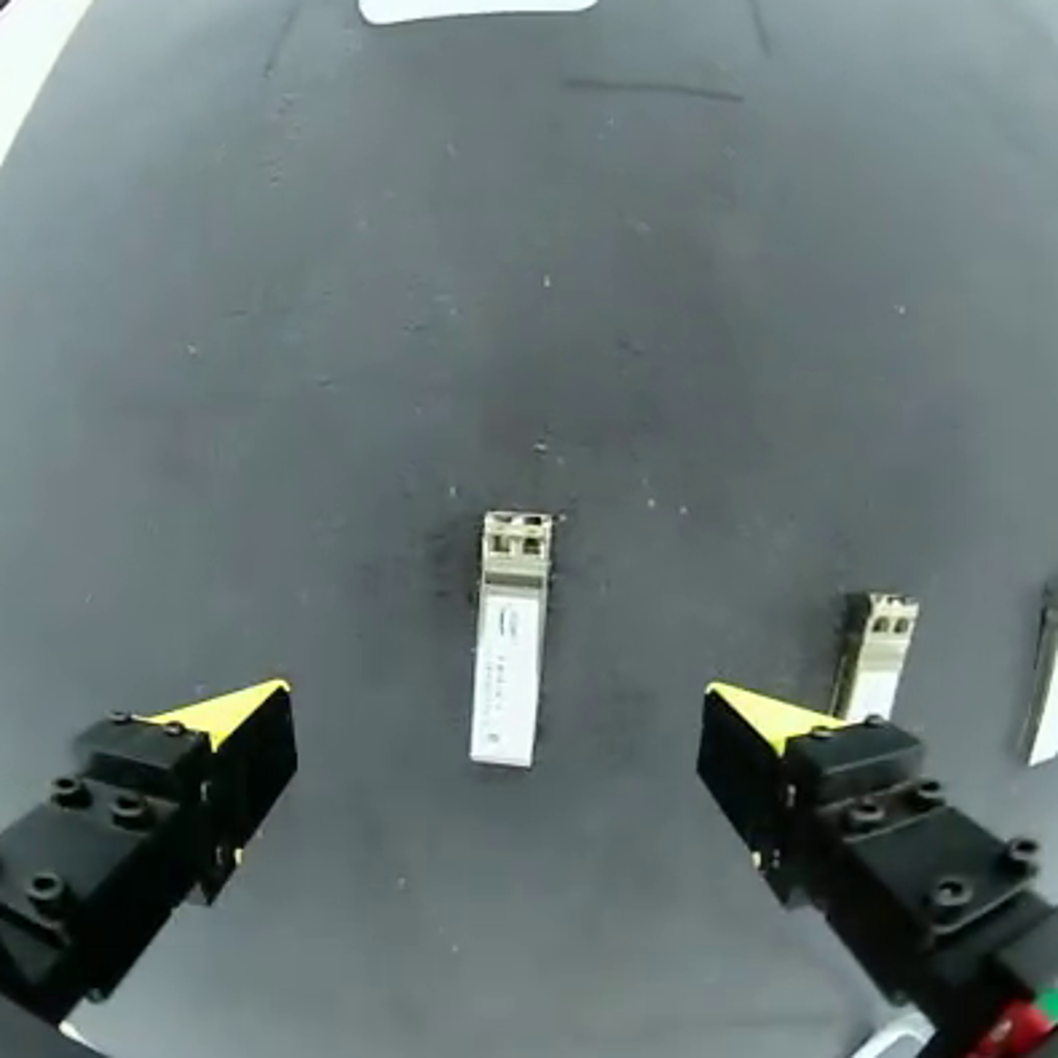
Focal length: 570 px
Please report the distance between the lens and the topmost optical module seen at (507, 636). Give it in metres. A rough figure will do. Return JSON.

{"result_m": 0.12}

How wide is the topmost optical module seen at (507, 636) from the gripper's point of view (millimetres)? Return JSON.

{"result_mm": 14}

